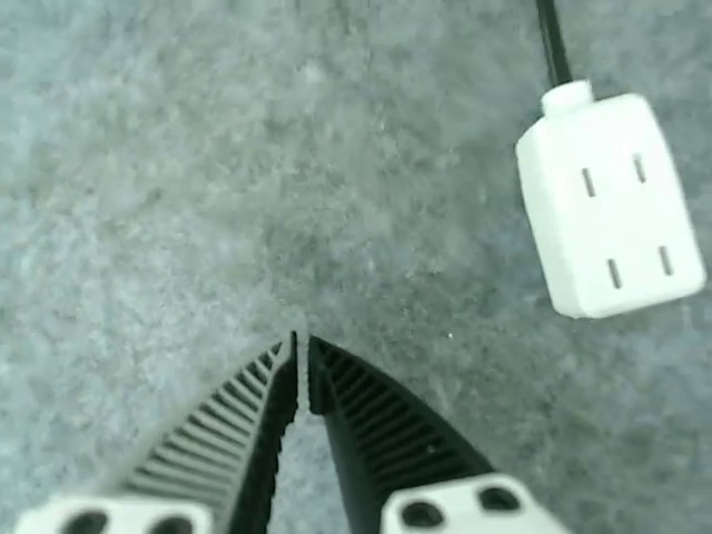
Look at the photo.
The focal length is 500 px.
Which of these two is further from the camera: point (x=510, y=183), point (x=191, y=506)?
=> Point (x=510, y=183).
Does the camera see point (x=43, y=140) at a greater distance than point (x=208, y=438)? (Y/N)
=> Y.
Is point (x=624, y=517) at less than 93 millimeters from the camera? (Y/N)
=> N.
